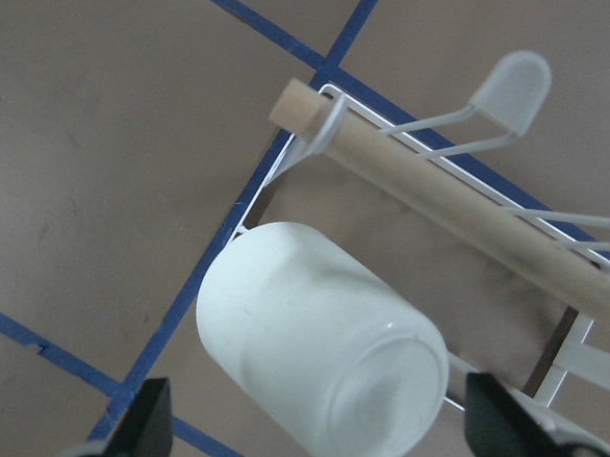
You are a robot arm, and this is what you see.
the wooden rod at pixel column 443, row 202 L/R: right
